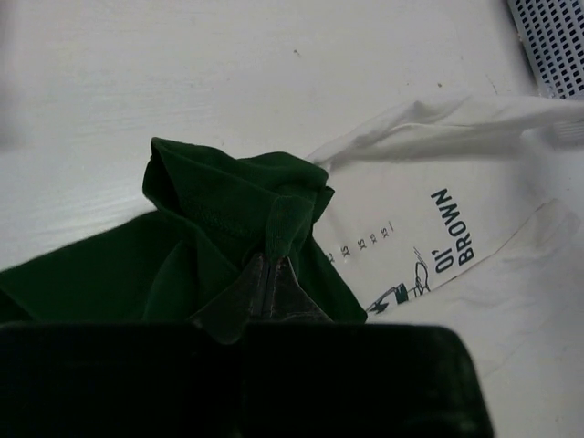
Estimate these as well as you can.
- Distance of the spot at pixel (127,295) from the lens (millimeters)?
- around 255 millimeters
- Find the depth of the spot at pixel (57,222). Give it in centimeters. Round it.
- around 26 centimeters
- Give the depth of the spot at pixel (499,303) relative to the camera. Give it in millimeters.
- around 423 millimeters
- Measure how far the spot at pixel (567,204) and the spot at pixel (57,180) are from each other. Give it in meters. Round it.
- around 0.64 meters
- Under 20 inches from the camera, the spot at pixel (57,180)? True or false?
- true
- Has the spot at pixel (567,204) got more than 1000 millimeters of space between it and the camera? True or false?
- false
